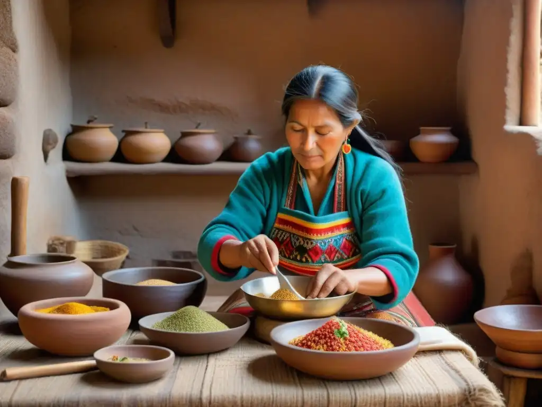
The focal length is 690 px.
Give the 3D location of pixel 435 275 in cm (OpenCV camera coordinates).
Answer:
(90, 40, 378)

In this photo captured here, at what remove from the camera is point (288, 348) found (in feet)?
4.69

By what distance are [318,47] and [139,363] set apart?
3.12 meters

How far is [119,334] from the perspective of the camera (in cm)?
160

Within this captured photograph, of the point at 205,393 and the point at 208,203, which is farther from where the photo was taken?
the point at 208,203

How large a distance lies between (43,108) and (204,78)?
3.50 feet

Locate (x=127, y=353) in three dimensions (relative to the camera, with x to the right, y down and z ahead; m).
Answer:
(-0.31, 0.33, 1.51)

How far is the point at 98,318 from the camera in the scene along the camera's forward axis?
154cm

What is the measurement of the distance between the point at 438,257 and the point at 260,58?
1590mm

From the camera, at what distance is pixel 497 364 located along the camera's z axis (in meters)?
2.60

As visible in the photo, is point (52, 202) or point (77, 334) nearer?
point (77, 334)

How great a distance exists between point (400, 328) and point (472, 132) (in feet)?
8.72

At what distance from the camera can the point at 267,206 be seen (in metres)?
2.24

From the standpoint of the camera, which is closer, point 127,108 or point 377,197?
point 377,197

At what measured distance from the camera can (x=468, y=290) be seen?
3.73 meters

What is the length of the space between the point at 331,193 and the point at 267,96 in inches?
86.2

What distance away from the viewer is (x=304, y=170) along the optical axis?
2.20 meters

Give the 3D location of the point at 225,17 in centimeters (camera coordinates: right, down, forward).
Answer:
(-27, -112, 416)

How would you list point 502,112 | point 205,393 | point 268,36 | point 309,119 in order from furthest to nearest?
point 268,36, point 502,112, point 309,119, point 205,393

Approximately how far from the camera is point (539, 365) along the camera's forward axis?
8.27ft

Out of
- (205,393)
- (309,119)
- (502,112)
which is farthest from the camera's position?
(502,112)

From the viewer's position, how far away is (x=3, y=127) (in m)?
2.62

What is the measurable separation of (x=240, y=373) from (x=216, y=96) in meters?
2.95
